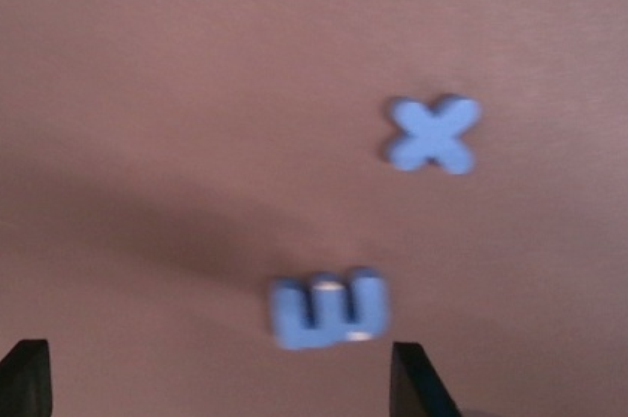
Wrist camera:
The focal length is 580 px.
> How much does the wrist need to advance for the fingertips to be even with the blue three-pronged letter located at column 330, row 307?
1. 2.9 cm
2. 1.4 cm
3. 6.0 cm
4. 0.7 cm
1.
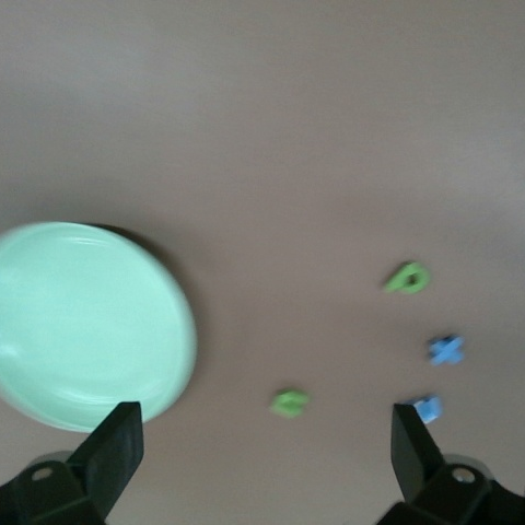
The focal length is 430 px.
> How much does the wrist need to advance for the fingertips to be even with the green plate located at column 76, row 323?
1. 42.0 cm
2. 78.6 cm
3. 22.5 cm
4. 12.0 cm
3.
